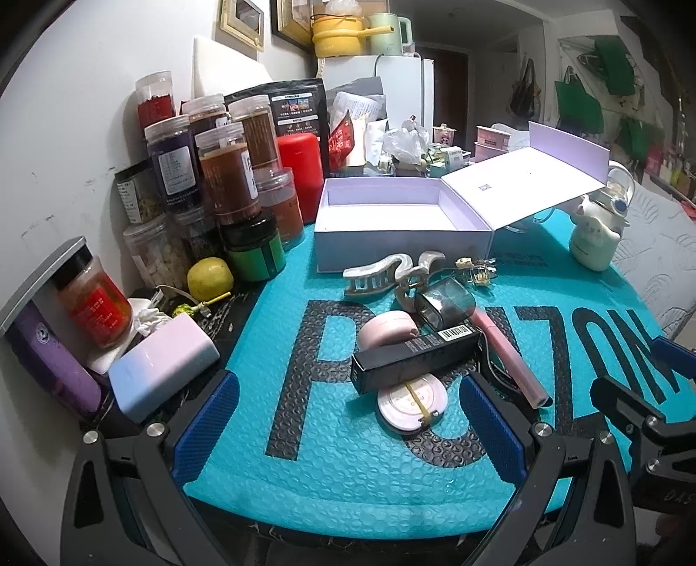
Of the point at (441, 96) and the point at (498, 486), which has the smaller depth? The point at (498, 486).
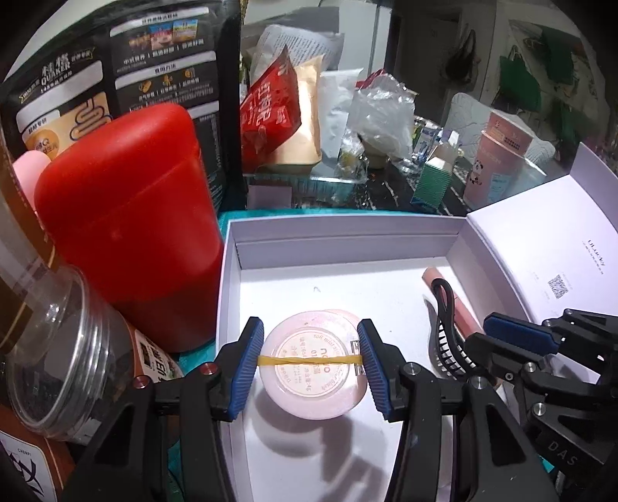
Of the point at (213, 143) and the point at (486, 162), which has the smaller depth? The point at (213, 143).
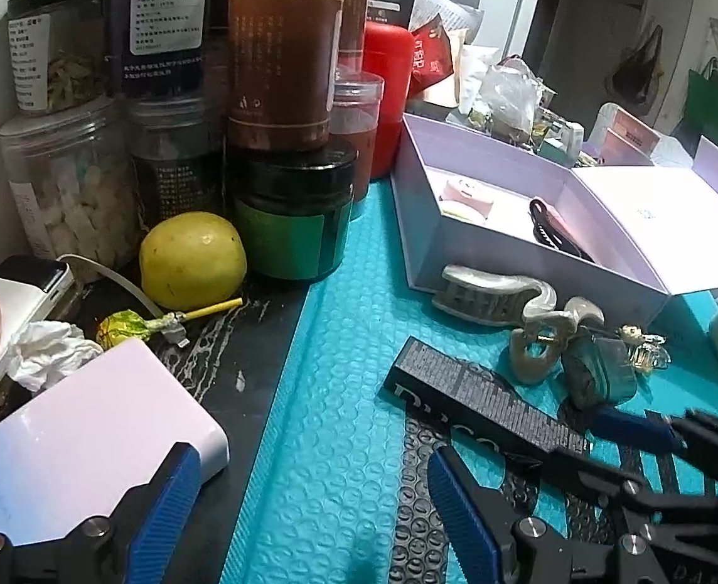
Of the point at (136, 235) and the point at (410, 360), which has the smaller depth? The point at (410, 360).
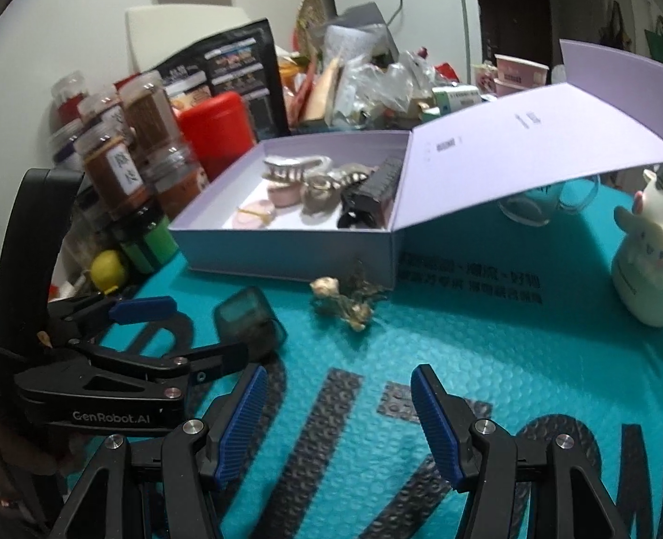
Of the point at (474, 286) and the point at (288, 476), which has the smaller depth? The point at (288, 476).
